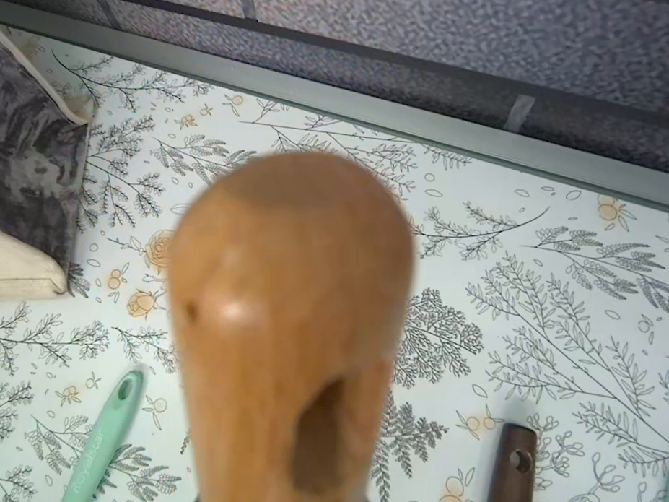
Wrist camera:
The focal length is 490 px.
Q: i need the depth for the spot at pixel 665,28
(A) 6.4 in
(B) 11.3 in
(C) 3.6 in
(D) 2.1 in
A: (B) 11.3 in
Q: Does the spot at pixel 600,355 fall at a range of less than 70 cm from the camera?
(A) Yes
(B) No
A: (A) Yes
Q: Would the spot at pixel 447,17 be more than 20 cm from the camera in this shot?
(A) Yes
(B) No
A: (A) Yes
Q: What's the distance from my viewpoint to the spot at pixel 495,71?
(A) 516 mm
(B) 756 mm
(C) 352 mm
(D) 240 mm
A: (C) 352 mm
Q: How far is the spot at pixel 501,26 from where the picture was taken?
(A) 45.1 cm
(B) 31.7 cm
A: (B) 31.7 cm
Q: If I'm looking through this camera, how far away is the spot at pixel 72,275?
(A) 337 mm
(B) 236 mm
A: (A) 337 mm
